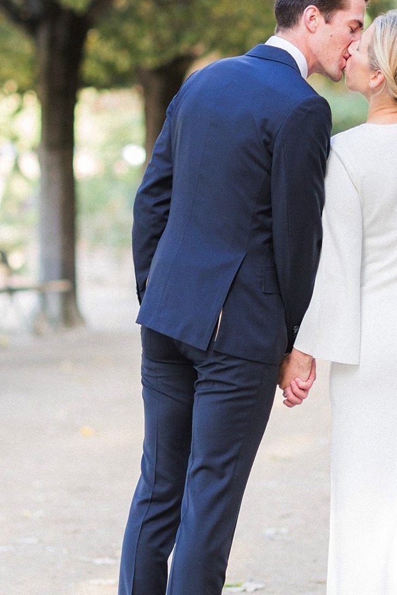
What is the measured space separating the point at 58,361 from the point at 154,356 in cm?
1106

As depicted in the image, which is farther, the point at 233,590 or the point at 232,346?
the point at 233,590

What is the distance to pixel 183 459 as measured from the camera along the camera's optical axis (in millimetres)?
4554

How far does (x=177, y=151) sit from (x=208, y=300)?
45 cm

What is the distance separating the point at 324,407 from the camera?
1283cm

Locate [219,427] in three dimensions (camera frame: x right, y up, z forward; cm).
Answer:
(6, -36, 437)

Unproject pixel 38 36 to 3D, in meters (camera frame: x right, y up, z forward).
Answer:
(-1.84, 3.00, 17.99)

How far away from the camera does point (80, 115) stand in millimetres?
39839

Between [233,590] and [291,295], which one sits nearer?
[291,295]

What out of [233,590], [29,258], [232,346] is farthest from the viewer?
[29,258]

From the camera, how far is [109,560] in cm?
701

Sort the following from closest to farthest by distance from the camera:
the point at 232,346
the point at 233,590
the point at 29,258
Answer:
the point at 232,346 < the point at 233,590 < the point at 29,258

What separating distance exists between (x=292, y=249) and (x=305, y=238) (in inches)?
1.9

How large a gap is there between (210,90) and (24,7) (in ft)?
46.4

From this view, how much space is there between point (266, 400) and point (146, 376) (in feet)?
1.27

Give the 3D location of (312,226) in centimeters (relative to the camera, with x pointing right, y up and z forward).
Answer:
(31, 19, 427)

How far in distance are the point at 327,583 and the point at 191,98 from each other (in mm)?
1620

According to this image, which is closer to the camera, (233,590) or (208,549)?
(208,549)

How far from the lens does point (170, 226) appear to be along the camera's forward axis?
4.45m

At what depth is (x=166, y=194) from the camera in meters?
4.54

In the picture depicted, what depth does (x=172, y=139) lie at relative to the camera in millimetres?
4474

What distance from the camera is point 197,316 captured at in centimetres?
430

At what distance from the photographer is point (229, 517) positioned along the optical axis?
14.5 ft
